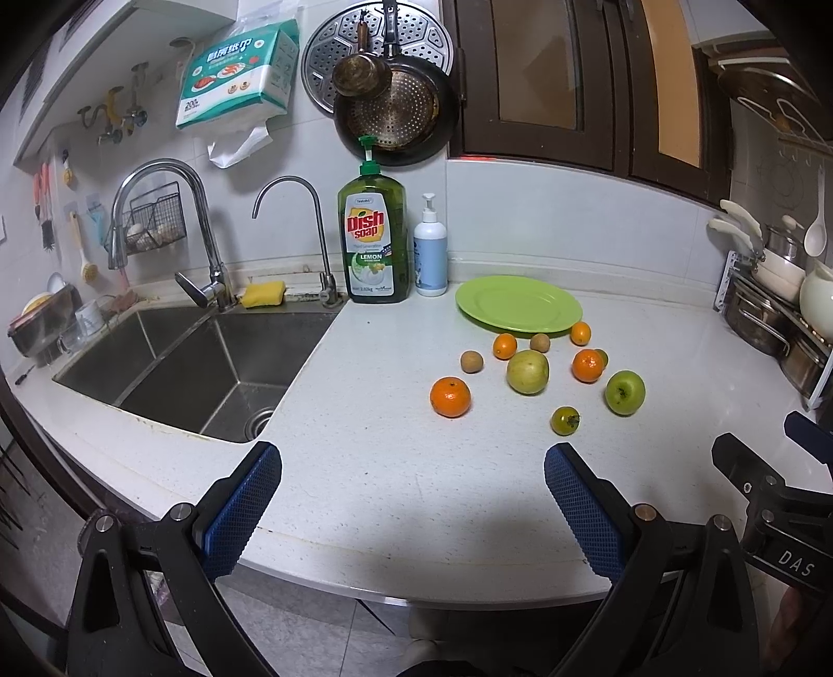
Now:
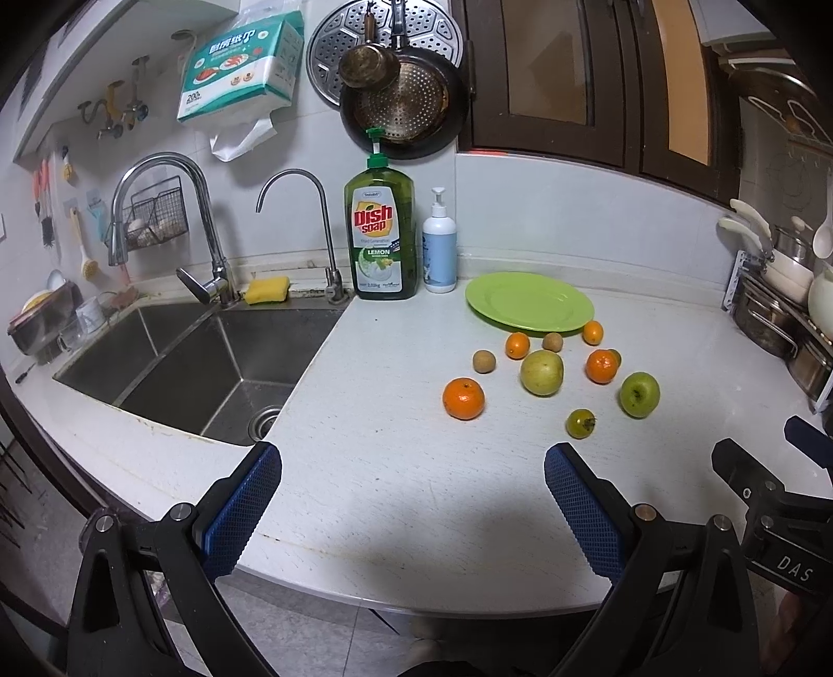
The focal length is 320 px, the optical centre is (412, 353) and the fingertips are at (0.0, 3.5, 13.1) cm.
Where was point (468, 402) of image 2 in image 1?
[454, 400]
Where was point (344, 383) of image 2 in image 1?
[336, 383]
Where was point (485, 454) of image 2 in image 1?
[470, 450]
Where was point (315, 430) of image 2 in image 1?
[308, 428]
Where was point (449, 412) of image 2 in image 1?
[436, 410]
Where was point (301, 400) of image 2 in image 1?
[295, 399]
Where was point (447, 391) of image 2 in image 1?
[434, 390]
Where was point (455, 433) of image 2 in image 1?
[441, 430]
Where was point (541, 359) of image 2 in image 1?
[526, 358]
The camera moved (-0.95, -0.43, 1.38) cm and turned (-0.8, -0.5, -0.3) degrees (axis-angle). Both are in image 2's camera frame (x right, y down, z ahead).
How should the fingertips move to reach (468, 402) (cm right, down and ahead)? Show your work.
In image 1: (454, 400)
Lens distortion: too large to triangulate
Depth by eye ≈ 30.2 cm
Right of the camera = (x - centre x) × depth / focal length = (468 - 412) × 30.2 / 320 = 5.3 cm
Down from the camera = (y - centre y) × depth / focal length = (402 - 353) × 30.2 / 320 = 4.6 cm
From the fingertips = (right, down, depth) - fingertips = (5.3, 4.6, 30.2) - (0.0, 3.5, 13.1) = (5.3, 1.1, 17.1) cm
Between the fingers? no
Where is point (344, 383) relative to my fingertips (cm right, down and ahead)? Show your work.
In image 1: (336, 383)
Lens distortion: small
With the camera's turn undone = (336, 383) rotated by (0.8, 0.5, 0.3) degrees = (339, 378)
Parallax in x = 339 - 344 = -5 px, too small to triangulate
Depth by eye ≈ 37.2 cm
Right of the camera = (x - centre x) × depth / focal length = (344 - 412) × 37.2 / 320 = -7.9 cm
Down from the camera = (y - centre y) × depth / focal length = (383 - 353) × 37.2 / 320 = 3.5 cm
From the fingertips = (right, down, depth) - fingertips = (-7.9, 3.5, 37.2) - (0.0, 3.5, 13.1) = (-7.9, 0.0, 24.1) cm
Between the fingers? no
